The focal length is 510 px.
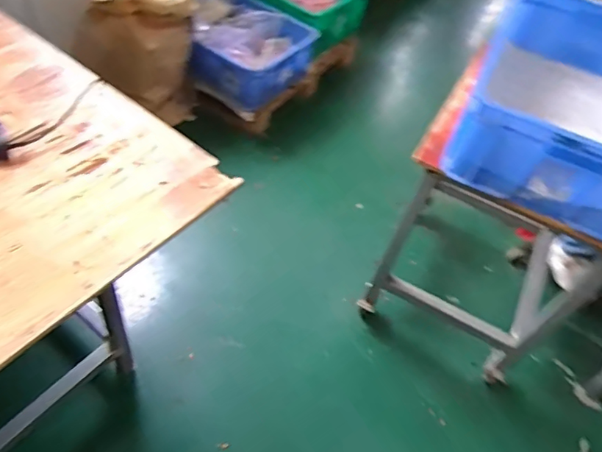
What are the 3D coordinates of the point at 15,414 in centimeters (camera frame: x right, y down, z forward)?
(-65.1, 43.1, 111.0)

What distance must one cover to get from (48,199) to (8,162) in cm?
12.0

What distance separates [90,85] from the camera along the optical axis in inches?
40.14

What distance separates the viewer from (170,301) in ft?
5.39

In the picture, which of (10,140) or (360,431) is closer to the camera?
(10,140)

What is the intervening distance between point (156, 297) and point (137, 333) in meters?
0.16

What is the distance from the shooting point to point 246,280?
1.69 m

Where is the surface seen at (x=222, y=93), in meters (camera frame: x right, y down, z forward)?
(-0.304, -0.511, 1.931)

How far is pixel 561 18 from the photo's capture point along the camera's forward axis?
1.32 metres

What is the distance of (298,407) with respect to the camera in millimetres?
1629

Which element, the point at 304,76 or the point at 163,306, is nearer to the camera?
the point at 163,306

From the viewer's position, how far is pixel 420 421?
1.65 metres

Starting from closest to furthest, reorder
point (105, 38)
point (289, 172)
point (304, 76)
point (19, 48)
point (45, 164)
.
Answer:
point (45, 164) < point (19, 48) < point (105, 38) < point (289, 172) < point (304, 76)

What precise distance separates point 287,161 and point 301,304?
595 millimetres

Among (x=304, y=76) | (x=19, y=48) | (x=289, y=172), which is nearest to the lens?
(x=19, y=48)

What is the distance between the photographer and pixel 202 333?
64.23 inches

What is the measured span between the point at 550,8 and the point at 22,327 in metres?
1.38

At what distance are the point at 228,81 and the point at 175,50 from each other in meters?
0.25

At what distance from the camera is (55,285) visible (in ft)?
2.45

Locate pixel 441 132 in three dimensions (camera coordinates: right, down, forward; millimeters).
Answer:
(315, -212, 1169)

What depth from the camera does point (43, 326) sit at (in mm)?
706

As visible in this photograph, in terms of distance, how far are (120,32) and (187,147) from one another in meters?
0.81

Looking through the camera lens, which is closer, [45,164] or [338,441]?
[45,164]
